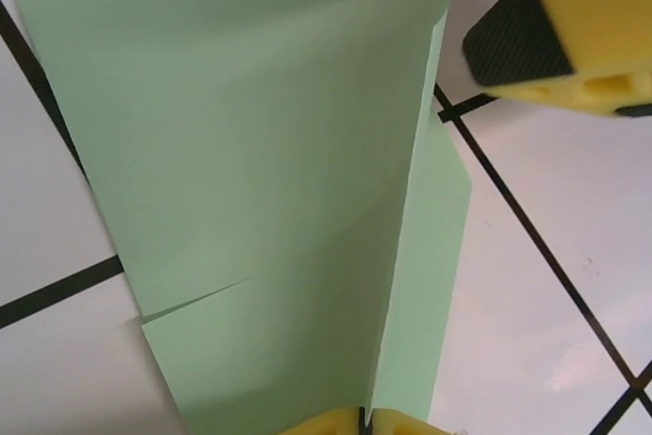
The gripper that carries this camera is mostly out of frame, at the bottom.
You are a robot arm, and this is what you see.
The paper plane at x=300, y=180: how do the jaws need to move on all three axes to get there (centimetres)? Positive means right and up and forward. -1.6, 3.5, 5.0
